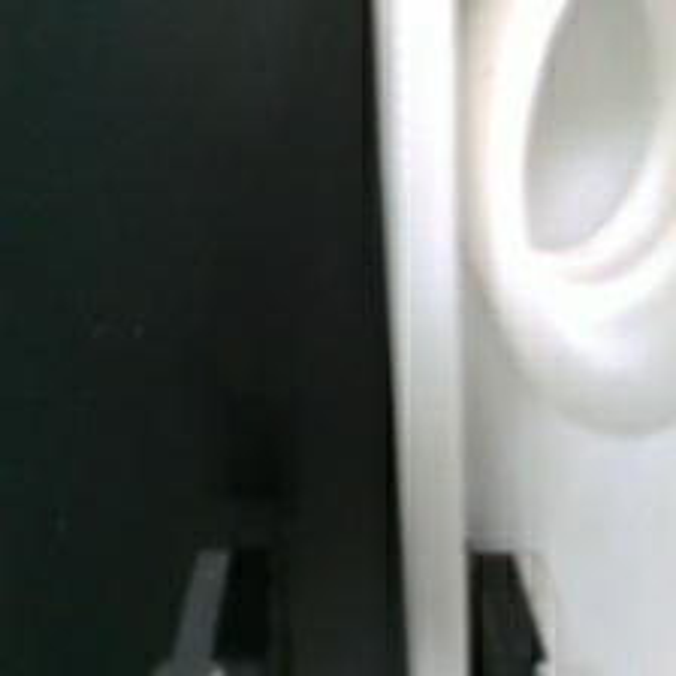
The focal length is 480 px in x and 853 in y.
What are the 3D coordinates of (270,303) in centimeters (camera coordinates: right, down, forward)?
(-1.3, -0.3, 8.7)

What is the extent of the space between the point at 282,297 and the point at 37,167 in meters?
0.045

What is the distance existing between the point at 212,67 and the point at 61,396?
0.153 feet

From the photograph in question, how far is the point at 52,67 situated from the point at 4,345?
3.2 centimetres

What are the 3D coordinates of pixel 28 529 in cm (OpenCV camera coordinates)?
(-6.4, 2.3, 9.7)

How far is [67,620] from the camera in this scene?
0.101 metres

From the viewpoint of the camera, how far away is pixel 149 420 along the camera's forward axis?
92 millimetres

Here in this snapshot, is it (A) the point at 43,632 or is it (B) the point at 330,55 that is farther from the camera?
(A) the point at 43,632

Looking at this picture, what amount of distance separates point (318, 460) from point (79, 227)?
0.160 feet

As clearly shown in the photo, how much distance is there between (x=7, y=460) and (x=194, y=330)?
4.2cm

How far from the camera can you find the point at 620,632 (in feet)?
0.314

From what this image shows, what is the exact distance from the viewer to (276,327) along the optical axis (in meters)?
0.088

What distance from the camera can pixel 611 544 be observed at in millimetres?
93

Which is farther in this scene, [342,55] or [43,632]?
[43,632]

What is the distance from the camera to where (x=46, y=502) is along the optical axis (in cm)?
9.6

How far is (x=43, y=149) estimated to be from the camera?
8.4 centimetres

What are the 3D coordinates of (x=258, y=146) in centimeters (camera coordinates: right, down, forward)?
(-1.5, -1.8, 8.2)

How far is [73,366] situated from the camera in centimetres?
9.1

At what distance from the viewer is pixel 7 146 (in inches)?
3.30
